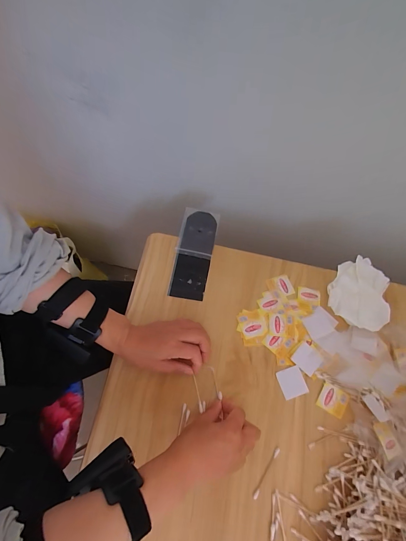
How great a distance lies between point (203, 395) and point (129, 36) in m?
0.431

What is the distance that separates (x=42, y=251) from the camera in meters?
0.299

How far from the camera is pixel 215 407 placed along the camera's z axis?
13.79 inches

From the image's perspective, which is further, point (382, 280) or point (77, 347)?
point (382, 280)

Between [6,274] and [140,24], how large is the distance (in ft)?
0.898

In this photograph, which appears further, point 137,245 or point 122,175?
point 137,245

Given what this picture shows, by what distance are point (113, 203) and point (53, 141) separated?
0.174m

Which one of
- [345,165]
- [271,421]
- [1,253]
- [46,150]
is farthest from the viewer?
[46,150]

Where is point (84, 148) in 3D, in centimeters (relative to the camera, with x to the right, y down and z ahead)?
(-24.1, -24.0, 56.2)

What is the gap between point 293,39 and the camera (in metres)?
0.220

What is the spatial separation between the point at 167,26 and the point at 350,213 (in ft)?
1.456

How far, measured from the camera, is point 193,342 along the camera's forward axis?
0.367m

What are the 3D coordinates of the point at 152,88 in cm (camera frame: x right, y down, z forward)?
(-6.4, -22.4, 36.1)

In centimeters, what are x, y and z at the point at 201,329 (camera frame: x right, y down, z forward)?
(-0.3, 9.0, 38.1)

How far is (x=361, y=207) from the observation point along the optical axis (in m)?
0.524

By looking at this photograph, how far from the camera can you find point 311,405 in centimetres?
38.8

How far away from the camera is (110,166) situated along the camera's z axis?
590mm

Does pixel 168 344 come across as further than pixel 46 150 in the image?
No

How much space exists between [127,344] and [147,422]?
12.4 cm

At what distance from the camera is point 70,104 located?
18.43 inches

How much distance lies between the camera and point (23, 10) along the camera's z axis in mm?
355

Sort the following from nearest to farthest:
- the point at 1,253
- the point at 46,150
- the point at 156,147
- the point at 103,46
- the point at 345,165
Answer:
the point at 1,253, the point at 103,46, the point at 345,165, the point at 156,147, the point at 46,150

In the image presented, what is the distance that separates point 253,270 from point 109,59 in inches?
13.60
